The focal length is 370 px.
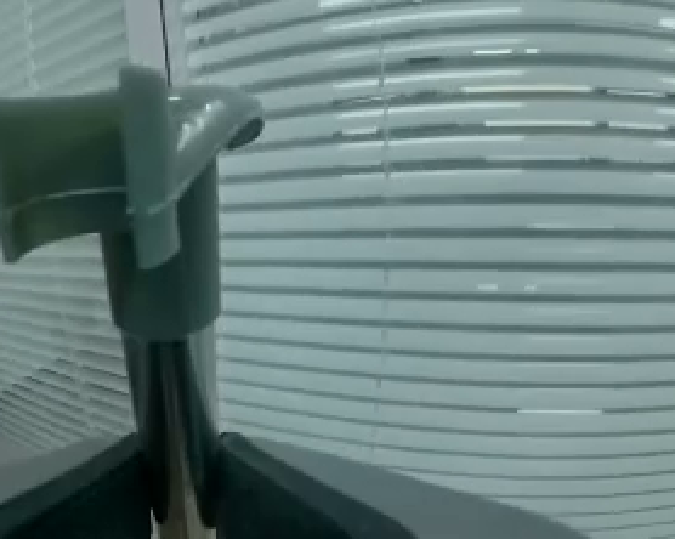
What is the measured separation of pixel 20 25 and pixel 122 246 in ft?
1.299

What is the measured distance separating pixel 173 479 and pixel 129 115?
0.088 meters

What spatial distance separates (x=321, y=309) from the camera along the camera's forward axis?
0.280 meters

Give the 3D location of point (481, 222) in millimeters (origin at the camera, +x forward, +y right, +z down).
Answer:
(255, 97, -30)

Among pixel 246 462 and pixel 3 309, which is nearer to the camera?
pixel 246 462

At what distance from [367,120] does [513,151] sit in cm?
9.7

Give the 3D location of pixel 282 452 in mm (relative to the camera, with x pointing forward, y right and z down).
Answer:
(87, -11, 46)

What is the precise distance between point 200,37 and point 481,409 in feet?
1.146

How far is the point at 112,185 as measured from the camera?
0.054 meters

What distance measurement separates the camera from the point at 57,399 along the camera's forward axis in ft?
1.122

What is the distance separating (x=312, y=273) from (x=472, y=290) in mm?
112

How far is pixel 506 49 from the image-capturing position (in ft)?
0.750

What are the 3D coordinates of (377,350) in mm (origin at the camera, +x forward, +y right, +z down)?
(282, 31, 60)

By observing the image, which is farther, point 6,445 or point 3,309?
point 6,445

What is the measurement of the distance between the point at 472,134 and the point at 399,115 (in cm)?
4.8

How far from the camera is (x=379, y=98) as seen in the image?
0.799ft

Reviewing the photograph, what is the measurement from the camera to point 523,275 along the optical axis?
260 mm

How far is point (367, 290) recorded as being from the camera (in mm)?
273

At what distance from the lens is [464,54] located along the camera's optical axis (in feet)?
0.762

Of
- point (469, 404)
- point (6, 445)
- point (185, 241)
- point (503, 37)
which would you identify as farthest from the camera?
point (6, 445)

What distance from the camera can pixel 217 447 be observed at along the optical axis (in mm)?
88

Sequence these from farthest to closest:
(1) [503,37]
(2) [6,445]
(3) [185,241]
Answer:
(2) [6,445] → (1) [503,37] → (3) [185,241]
